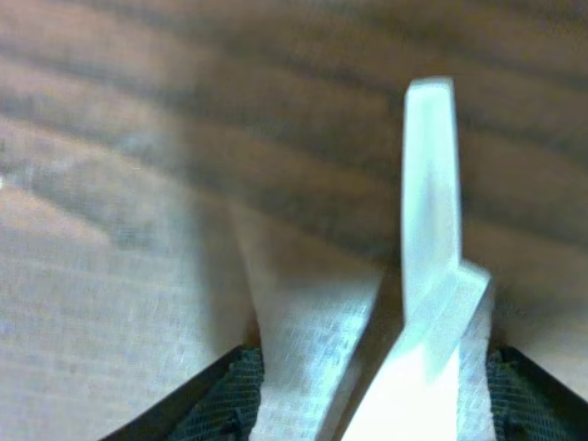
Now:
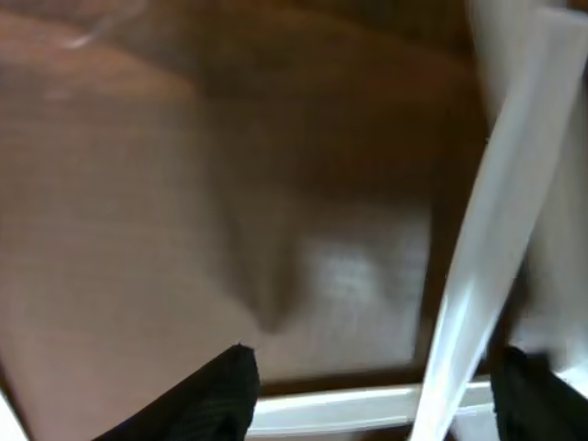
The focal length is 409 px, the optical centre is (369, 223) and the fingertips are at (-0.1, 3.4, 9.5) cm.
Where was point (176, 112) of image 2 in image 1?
[86, 255]
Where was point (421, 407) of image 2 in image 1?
out of view
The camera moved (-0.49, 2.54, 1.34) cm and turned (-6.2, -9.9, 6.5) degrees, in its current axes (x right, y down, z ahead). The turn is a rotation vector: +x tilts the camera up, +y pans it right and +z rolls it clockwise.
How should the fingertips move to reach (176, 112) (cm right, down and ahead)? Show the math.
In image 1: (86, 255)
Lens distortion: small
Corrected for the turn = (86, 255) rotated by (6.2, 9.9, -6.5) degrees = (184, 235)
Shift in y = 235 − 112 = 123 px
Pixels from centre = 235 − 223 = 12 px
Depth = (focal length × move down − pixels from centre × move ahead) ÷ shift = (409 × 2.54 − 12 × 1.34) ÷ 123 = (1038.86 − 16.08) ÷ 123 = 1022.78 ÷ 123 = 8.3 cm
Right of the camera = (x − centre x) × depth ÷ focal length = (176 − 369) × 8.3 ÷ 409 = -3.9 cm
Down from the camera = (y − centre y) × depth ÷ focal length = (112 − 223) × 8.3 ÷ 409 = -2.3 cm
From the fingertips = (right, down, depth) − fingertips = (-3.9, -2.3, 8.3) − (-0.1, 3.4, 9.5) = (-3.8, -5.7, -1.2) cm
Is that point where the fingertips would close? no
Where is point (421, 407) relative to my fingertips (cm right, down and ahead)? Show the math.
In image 1: out of view, so can't triangulate
Depth ≈ 10.8 cm
Right of the camera = (x − centre x) × depth ÷ focal length = (421 − 369) × 10.8 ÷ 409 = 1.4 cm
Down from the camera = (y − centre y) × depth ÷ focal length = (407 − 223) × 10.8 ÷ 409 = 4.9 cm
From the fingertips = (right, down, depth) − fingertips = (1.4, 4.9, 10.8) − (-0.1, 3.4, 9.5) = (1.5, 1.5, 1.3) cm
Is that point where the fingertips would close? no
